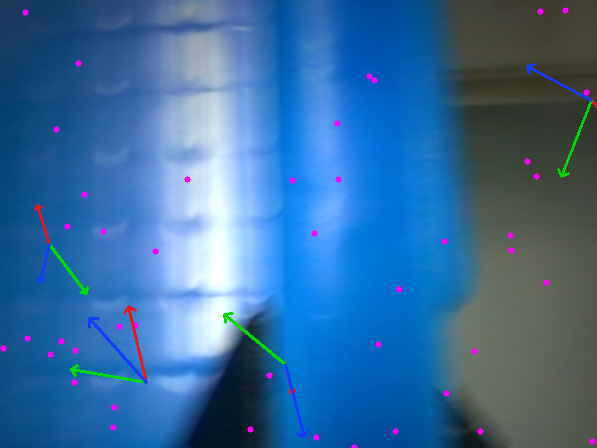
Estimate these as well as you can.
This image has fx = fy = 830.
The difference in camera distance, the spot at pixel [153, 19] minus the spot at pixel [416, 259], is 17.2 centimeters.
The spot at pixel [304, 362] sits 7.6 centimeters from the camera.
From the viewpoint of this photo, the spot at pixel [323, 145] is 8.1 centimeters away.
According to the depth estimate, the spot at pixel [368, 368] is 7.5 centimeters from the camera.
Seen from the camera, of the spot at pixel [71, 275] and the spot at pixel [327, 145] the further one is the spot at pixel [71, 275].
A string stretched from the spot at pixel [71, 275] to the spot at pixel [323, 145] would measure 17.2 centimeters.
